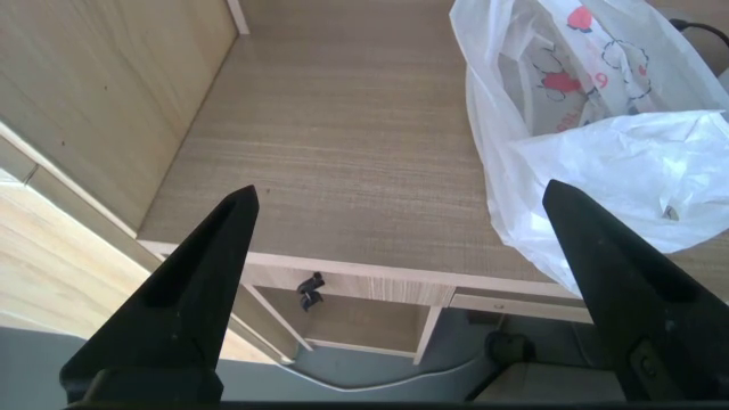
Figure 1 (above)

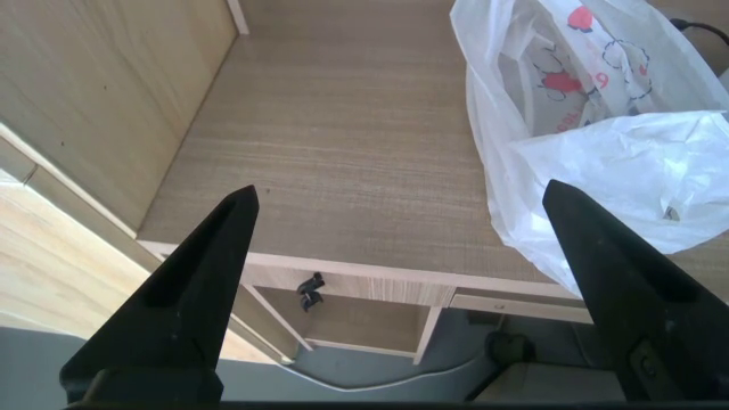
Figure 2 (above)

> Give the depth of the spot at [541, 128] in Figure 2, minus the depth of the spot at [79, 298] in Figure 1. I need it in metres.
-0.128m
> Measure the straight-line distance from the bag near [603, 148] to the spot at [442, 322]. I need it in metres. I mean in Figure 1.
around 0.812m
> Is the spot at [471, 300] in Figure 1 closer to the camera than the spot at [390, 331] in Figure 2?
yes
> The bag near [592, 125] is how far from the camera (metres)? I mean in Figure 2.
around 0.216m
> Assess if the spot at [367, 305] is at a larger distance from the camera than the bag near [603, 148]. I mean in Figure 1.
yes
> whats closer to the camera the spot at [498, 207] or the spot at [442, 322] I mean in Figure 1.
the spot at [498, 207]
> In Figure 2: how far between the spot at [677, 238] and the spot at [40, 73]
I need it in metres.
around 0.446m
